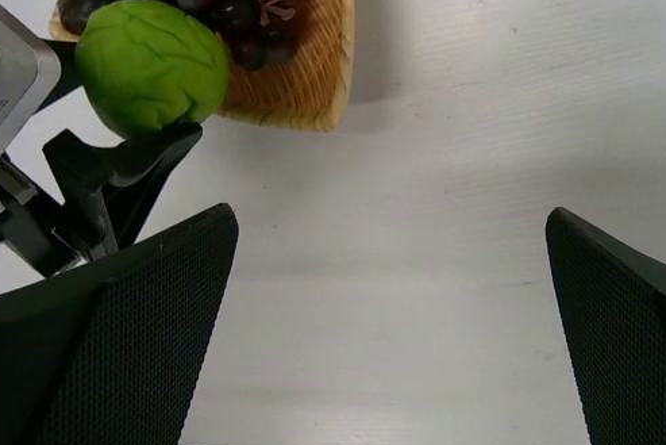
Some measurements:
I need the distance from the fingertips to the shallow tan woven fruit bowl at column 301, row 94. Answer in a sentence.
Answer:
The gap is 6.6 inches.
